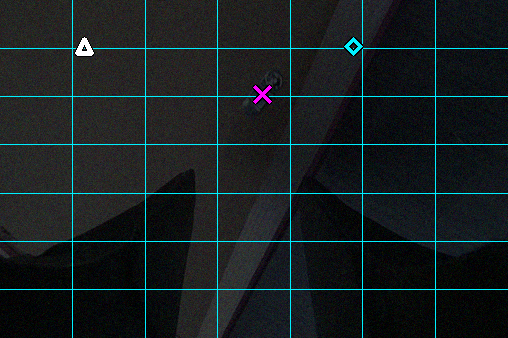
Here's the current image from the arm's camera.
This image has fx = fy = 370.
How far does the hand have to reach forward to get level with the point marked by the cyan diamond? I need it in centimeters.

2.6 cm

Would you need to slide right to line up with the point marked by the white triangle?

no

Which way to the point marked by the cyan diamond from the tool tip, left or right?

right

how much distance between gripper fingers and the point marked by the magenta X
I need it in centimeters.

3.8 cm

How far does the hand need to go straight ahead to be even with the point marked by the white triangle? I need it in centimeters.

8.4 cm

